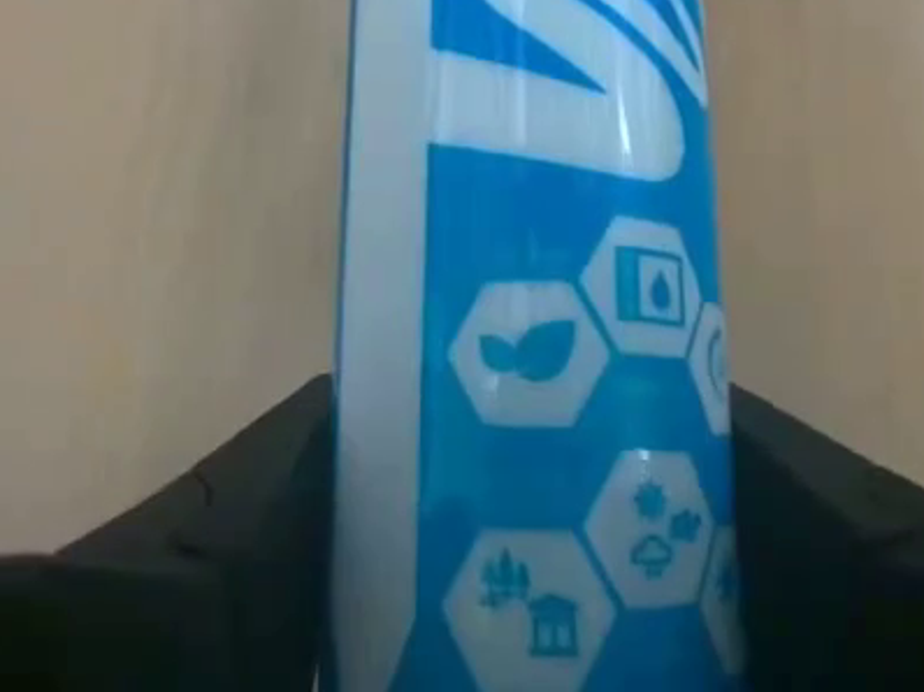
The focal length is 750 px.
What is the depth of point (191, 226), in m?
0.12
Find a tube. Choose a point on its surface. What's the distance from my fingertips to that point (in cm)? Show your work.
Where the fingertips would meet: at (506, 406), depth ≈ 10.9 cm
Tube: at (535, 275), depth ≈ 7.8 cm
Forward = object depth - fingertip depth = 7.8 - 10.9 = -3.1 cm
Right of the fingertips ≈ 0.0 cm
Down from the fingertips ≈ -1.9 cm
Total distance = √(forward² + right² + down²) = √((-3.1)² + 0.0² + (-1.9)²) = 3.6 cm
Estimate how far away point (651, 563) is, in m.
0.07
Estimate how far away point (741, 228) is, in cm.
12.0
